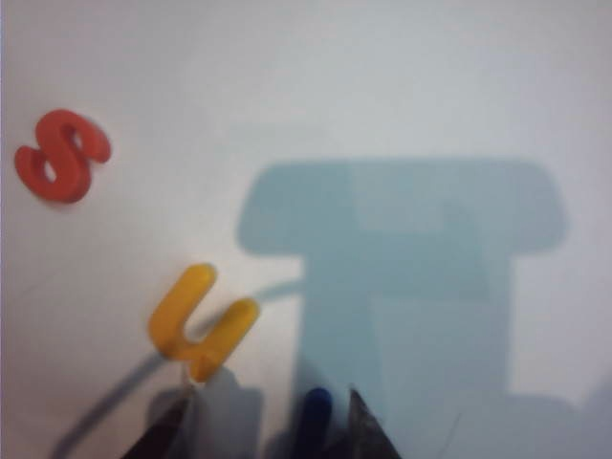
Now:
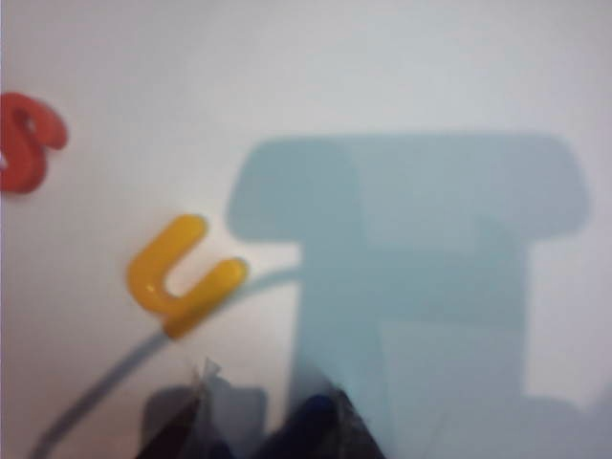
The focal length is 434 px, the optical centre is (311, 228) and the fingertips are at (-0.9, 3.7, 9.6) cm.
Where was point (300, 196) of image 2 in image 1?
[306, 214]
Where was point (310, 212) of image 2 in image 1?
[313, 229]
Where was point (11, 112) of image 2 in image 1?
[59, 128]
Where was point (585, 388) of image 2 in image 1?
[580, 388]
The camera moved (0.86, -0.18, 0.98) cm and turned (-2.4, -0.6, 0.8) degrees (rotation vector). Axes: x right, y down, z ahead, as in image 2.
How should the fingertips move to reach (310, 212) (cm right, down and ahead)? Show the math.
In image 1: (313, 229)
Lens distortion: small
Corrected for the turn = (313, 229) rotated by (2.4, 0.6, -0.8) degrees = (317, 211)
Parallax in x = 317 - 310 = 7 px, too small to triangulate
Estimated depth ~ 10.7 cm
Right of the camera = (x - centre x) * depth / focal length = (310 - 311) * 10.7 / 434 = 0.0 cm
Down from the camera = (y - centre y) * depth / focal length = (212 - 228) * 10.7 / 434 = -0.4 cm
From the fingertips = (right, down, depth) - fingertips = (0.0, -0.4, 10.7) - (-0.9, 3.7, 9.6) = (0.9, -4.1, 1.1) cm
Between the fingers? no
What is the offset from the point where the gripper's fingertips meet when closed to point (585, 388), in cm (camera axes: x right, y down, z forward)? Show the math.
In image 1: (580, 388)
Lens distortion: small
Corrected for the turn = (580, 388) rotated by (2.4, 0.6, -0.8) degrees = (585, 365)
Parallax in y = 365 - 388 = -23 px
Pixels from centre = 365 - 228 = 137 px
Depth = (focal length * move down - pixels from centre * move ahead) / parallax = (434 * (-0.18) - 137 * 0.98) / (-23) = (-78.12 - 134.26) / (-23) = -212.38 / (-23) = 9.2 cm
Right of the camera = (x - centre x) * depth / focal length = (585 - 311) * 9.2 / 434 = 5.8 cm
Down from the camera = (y - centre y) * depth / focal length = (388 - 228) * 9.2 / 434 = 3.4 cm
From the fingertips = (right, down, depth) - fingertips = (5.8, 3.4, 9.2) - (-0.9, 3.7, 9.6) = (6.7, -0.3, -0.4) cm
Between the fingers? no
